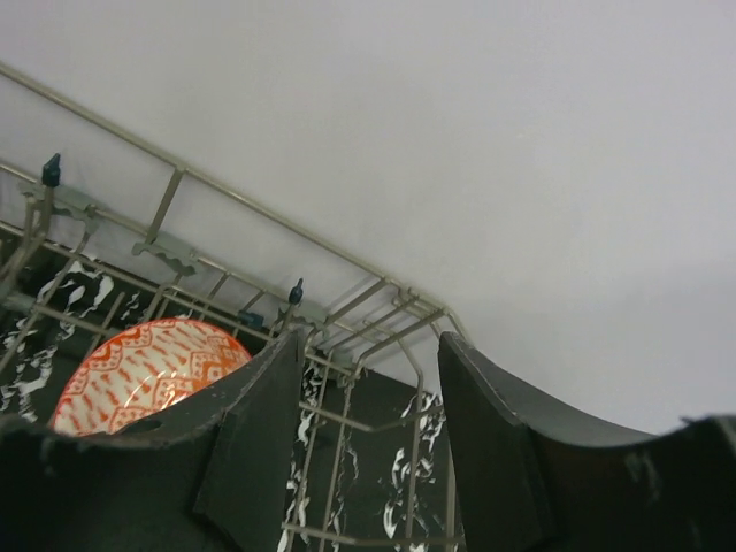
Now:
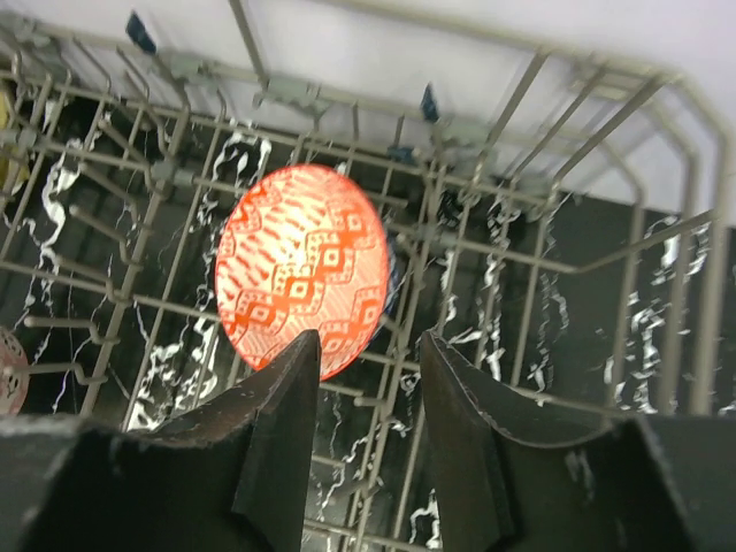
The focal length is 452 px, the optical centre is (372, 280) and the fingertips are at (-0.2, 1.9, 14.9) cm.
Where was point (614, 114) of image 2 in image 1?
[412, 323]
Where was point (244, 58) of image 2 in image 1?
[147, 216]
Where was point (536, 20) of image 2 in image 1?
[384, 260]
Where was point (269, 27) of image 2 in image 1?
[186, 204]
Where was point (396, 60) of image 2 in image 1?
[277, 254]
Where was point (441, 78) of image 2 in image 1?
[304, 273]
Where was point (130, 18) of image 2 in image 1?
[52, 159]
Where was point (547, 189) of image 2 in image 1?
[354, 363]
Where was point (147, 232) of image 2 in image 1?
out of view
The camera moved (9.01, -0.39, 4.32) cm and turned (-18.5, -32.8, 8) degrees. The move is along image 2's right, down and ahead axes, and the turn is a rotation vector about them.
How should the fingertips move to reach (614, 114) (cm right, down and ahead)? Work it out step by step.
Match in image 1: (412, 323)
Lens distortion: small
Corrected for the turn = (412, 323) rotated by (18.5, 32.8, -8) degrees = (727, 132)
Shift in x = 727 - 614 = 113 px
Pixels from centre = 727 - 372 = 355 px
Depth = (focal length × move right - pixels from centre × move ahead) / shift = (452 × 9.01 - 355 × 4.32) / 113 = (4072.52 - 1533.6) / 113 = 2538.92 / 113 = 22.5 cm
Right of the camera ≈ 12.2 cm
Down from the camera ≈ -8.4 cm
From the fingertips = (right, down, depth) - fingertips = (12.2, -8.4, 22.5) - (-0.2, 1.9, 14.9) = (12.4, -10.3, 7.6) cm
Between the fingers? no
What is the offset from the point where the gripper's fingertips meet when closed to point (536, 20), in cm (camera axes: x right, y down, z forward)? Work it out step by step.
Match in image 1: (384, 260)
Lens distortion: small
Corrected for the turn = (384, 260) rotated by (18.5, 32.8, -8) degrees = (680, 56)
Shift in x = 680 - 536 = 144 px
Pixels from centre = 680 - 372 = 308 px
Depth = (focal length × move right - pixels from centre × move ahead) / shift = (452 × 9.01 - 308 × 4.32) / 144 = (4072.52 - 1330.56) / 144 = 2741.96 / 144 = 19.0 cm
Right of the camera ≈ 7.0 cm
Down from the camera ≈ -11.1 cm
From the fingertips = (right, down, depth) - fingertips = (7.0, -11.1, 19.0) - (-0.2, 1.9, 14.9) = (7.2, -13.0, 4.1) cm
Between the fingers? no
